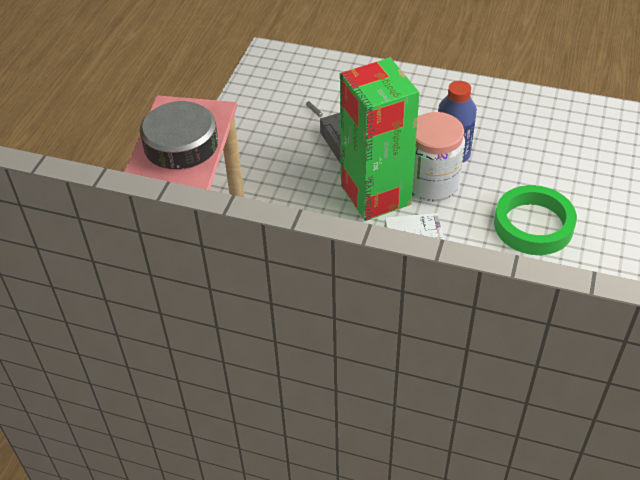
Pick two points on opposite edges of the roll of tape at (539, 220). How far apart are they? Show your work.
Physical span ≈ 9.8 cm
Opposite edges: (496, 210), (573, 229)
Span in the image = √((573 - 496)² + (229 - 210)²) = 79 px
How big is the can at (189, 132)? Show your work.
Physical span ≈ 8.2 cm
Opposite edges: (142, 142), (216, 127)
Span in the image = √((216 - 142)² + (142 - 127)²) = 76 px
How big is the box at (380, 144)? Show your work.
Physical span ≈ 20.6 cm
Opposite edges: (380, 60), (380, 215)
Span in the image = 215 - 60 = 155 px
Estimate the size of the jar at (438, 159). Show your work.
Physical span ≈ 11.4 cm
Opposite edges: (436, 200), (442, 113)
Span in the image = √((442 - 436)² + (200 - 113)²) = 87 px
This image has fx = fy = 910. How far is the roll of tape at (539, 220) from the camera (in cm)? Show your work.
Depth = focal length × physical span / span in the image = 910 × 9.8 / 79 = 112.9 cm
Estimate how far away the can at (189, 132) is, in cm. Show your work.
Depth = focal length × physical span / span in the image = 910 × 8.2 / 76 = 98.2 cm
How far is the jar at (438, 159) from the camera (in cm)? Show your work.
Depth = focal length × physical span / span in the image = 910 × 11.4 / 87 = 119.2 cm
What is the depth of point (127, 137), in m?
2.60
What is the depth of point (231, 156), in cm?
112.0
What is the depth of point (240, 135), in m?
1.31
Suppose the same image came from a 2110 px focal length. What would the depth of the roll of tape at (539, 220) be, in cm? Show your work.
Depth = focal length × physical span / span in the image = 2110 × 9.8 / 79 = 261.7 cm
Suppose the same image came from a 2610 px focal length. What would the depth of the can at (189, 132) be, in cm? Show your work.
Depth = focal length × physical span / span in the image = 2610 × 8.2 / 76 = 281.6 cm
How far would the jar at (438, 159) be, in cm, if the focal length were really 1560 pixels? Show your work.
Depth = focal length × physical span / span in the image = 1560 × 11.4 / 87 = 204.4 cm
